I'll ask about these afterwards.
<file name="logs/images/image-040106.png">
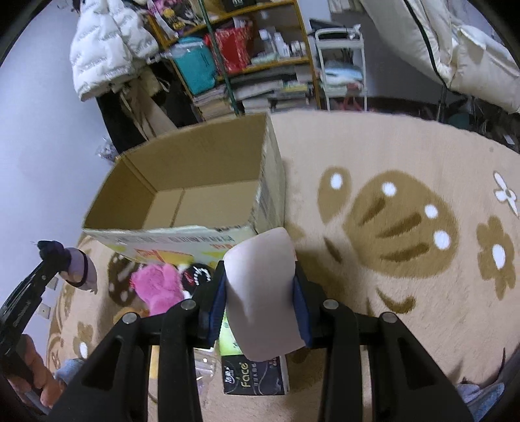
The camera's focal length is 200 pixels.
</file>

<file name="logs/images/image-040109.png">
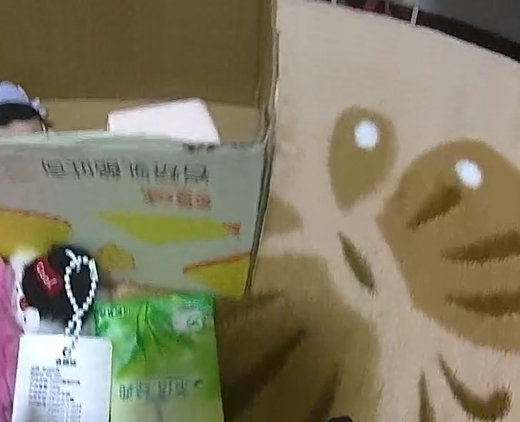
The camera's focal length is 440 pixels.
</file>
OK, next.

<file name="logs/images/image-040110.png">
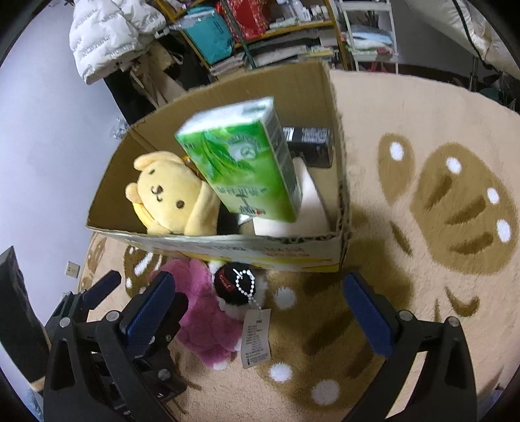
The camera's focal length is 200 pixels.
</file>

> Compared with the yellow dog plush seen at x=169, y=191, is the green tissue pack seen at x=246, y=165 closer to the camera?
yes
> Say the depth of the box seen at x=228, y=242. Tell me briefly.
It's 87 millimetres away.
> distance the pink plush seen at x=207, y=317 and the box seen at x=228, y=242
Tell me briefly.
Looks like 100 millimetres.
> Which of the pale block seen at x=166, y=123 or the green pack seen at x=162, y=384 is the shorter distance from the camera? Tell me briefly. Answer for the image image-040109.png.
It's the green pack.
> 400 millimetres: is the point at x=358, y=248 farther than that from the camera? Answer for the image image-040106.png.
no
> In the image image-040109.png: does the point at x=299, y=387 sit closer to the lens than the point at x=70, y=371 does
no
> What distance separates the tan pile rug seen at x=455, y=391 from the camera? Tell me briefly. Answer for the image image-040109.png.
I'd say 195 millimetres.
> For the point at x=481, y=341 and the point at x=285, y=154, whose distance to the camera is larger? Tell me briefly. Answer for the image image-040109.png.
The point at x=285, y=154 is farther.
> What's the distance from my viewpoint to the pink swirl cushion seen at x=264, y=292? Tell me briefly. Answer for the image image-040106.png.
98 millimetres from the camera.
